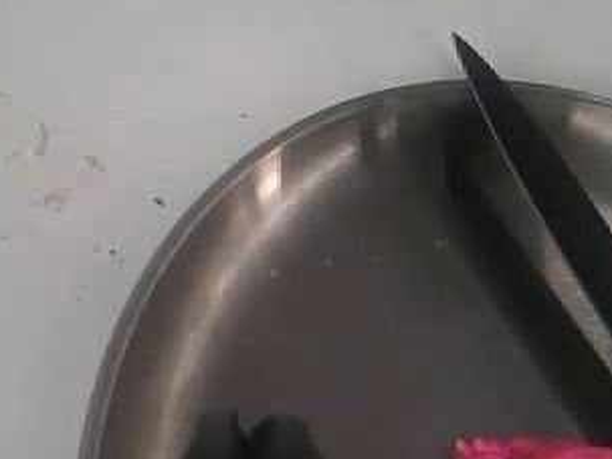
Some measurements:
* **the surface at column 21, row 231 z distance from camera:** 23 cm
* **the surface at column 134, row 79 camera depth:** 27 cm
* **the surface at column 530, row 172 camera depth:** 28 cm
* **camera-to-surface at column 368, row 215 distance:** 27 cm
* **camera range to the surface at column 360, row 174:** 27 cm
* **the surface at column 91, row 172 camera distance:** 25 cm
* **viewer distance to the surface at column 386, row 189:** 27 cm
